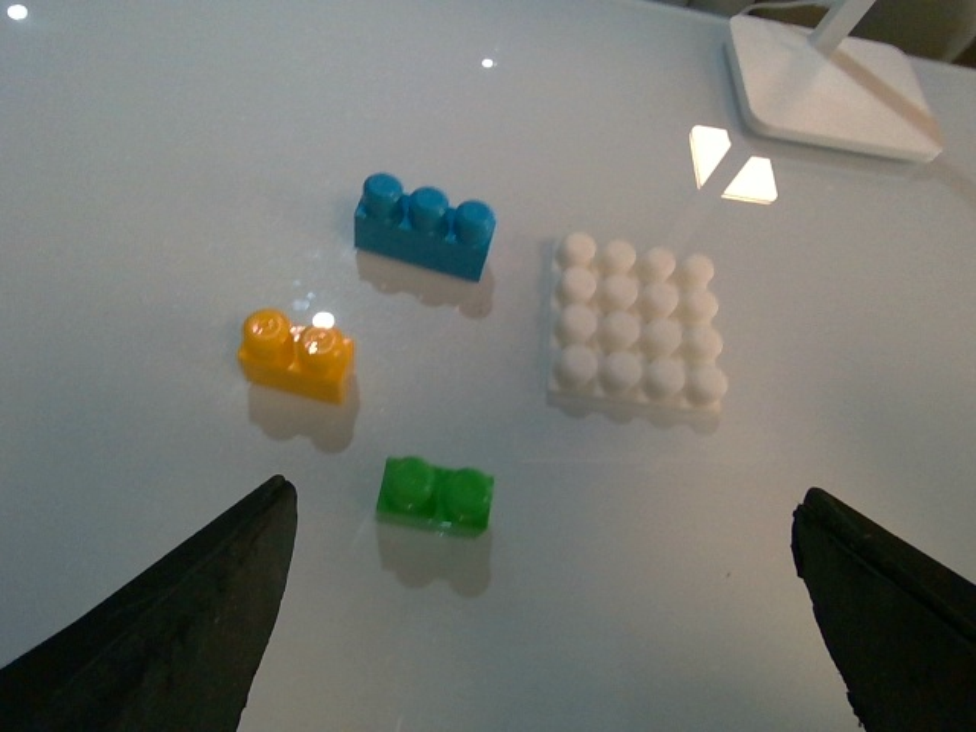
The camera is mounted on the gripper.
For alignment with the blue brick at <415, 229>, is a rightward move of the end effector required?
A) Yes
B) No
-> B
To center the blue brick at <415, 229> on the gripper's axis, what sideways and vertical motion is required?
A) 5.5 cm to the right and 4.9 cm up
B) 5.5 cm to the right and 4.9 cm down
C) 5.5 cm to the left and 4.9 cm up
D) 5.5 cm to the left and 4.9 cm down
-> D
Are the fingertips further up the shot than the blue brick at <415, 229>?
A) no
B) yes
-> A
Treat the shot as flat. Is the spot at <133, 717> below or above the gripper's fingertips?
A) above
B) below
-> B
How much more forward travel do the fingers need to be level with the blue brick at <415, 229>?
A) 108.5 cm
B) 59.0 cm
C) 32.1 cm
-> C
